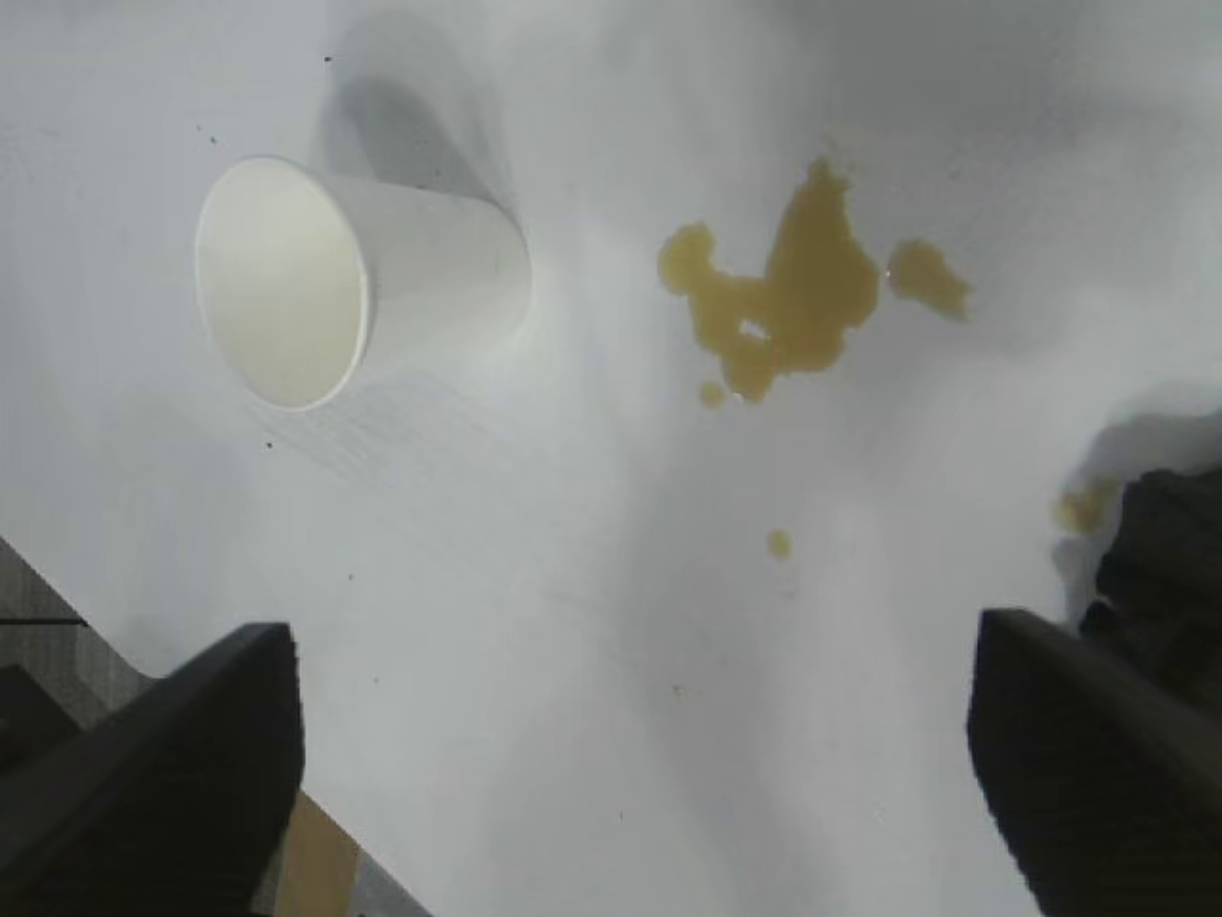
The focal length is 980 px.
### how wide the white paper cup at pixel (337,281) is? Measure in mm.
61 mm

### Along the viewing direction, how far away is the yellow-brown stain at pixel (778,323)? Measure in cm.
27.3 cm

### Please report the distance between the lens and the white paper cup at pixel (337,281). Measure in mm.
310 mm

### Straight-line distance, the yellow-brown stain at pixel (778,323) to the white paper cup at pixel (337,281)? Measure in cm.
14.0 cm

